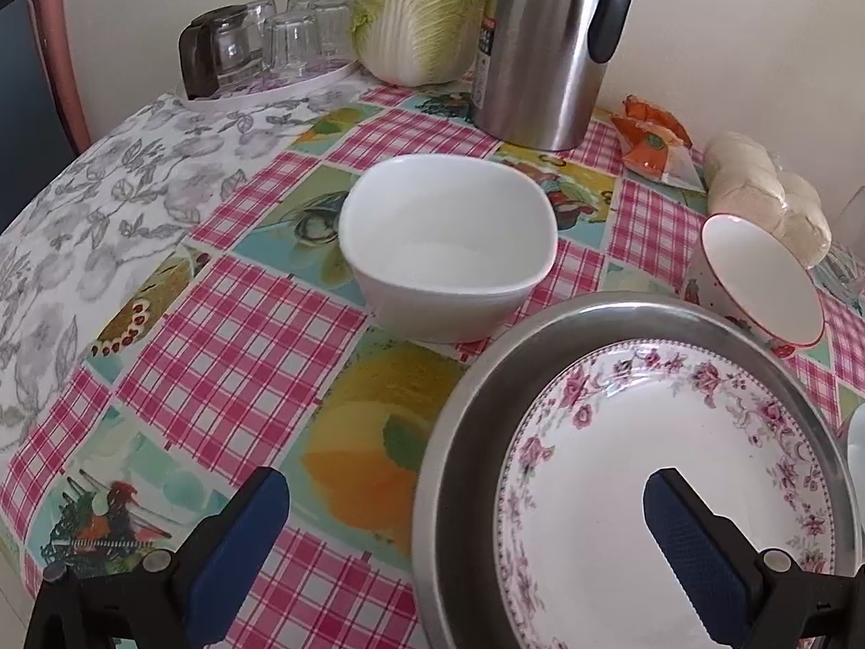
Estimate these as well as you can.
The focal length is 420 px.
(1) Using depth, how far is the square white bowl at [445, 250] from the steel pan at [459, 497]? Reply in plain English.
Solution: The vector from the square white bowl at [445, 250] to the steel pan at [459, 497] has a length of 17.7cm.
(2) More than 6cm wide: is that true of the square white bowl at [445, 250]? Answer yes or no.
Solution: yes
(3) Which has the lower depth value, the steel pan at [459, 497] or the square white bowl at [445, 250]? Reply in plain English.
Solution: In this photo, of the steel pan at [459, 497] and the square white bowl at [445, 250], the one closer to the camera is the steel pan.
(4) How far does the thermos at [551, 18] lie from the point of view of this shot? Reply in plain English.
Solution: In this image, the depth of the thermos at [551, 18] is roughly 25.8cm.
